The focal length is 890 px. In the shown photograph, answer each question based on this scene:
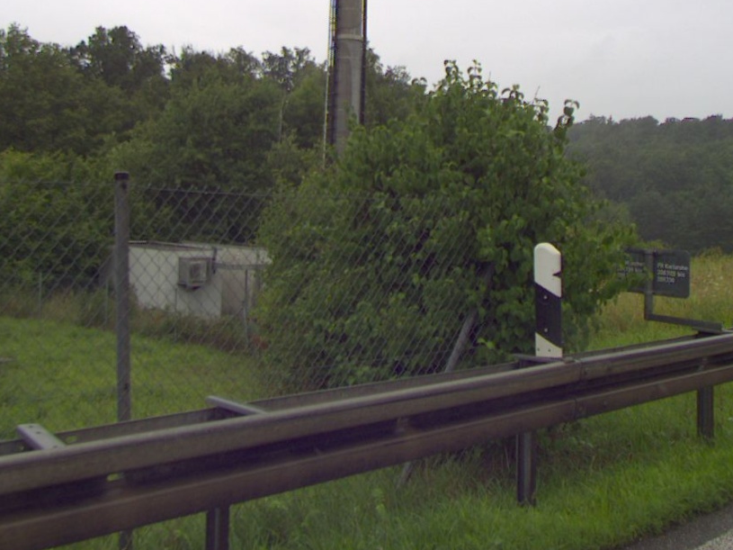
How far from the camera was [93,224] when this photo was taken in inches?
1382

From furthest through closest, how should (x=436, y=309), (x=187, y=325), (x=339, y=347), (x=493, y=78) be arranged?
(x=187, y=325), (x=339, y=347), (x=493, y=78), (x=436, y=309)

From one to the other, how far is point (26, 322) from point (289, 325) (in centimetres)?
2376

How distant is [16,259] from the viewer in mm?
34431

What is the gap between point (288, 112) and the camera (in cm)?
4918

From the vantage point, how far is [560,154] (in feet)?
20.4

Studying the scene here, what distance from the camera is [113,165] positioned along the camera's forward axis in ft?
133

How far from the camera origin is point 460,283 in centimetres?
558

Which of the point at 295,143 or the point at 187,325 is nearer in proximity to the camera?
the point at 187,325

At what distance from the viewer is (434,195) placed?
567cm

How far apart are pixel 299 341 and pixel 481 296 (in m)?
2.29

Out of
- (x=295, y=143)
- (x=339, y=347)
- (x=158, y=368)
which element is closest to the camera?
(x=339, y=347)

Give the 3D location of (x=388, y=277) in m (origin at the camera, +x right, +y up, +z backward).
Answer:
(0.15, -0.01, -6.47)

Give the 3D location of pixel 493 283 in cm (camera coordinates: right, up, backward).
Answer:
(80, -5, -576)

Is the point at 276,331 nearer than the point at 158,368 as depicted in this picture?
Yes

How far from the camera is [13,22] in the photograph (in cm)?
6767

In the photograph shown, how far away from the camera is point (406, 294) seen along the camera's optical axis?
628 centimetres

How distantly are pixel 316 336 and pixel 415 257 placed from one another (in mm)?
1166

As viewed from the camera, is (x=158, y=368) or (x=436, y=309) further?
(x=158, y=368)

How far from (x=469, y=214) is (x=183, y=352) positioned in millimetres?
22333

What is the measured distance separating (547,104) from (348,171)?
1.45m

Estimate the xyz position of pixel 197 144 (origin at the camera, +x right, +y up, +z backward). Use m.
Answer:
(-8.22, 6.08, -42.52)

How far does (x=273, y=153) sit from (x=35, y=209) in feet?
39.0
